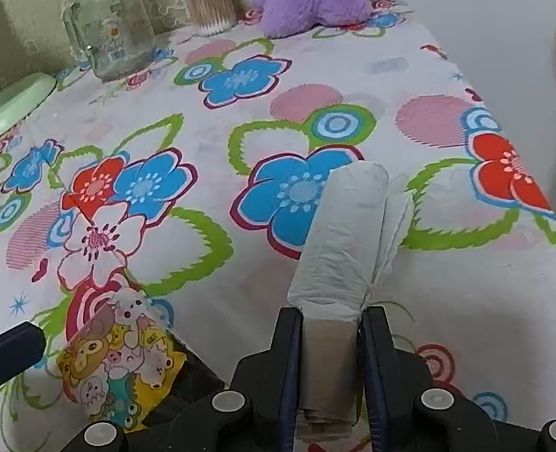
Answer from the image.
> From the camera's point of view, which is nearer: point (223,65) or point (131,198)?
point (131,198)
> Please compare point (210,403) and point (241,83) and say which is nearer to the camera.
point (210,403)
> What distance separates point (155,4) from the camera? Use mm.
519mm
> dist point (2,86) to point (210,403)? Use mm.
756mm
